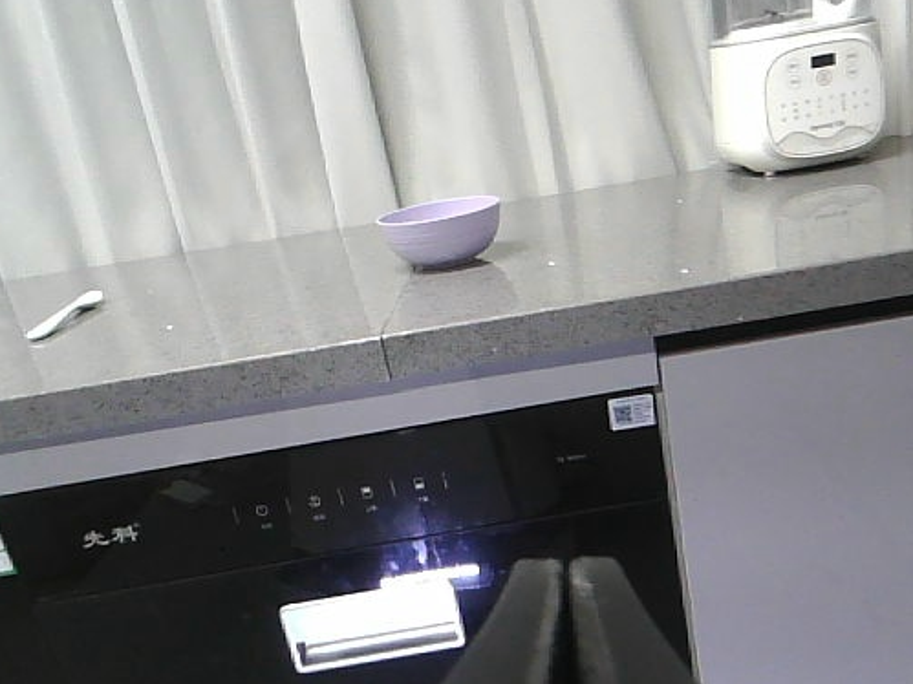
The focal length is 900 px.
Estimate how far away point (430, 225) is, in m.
0.912
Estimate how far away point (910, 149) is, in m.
1.206
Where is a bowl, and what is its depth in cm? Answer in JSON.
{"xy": [436, 235], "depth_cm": 91.8}
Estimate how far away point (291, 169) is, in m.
1.326
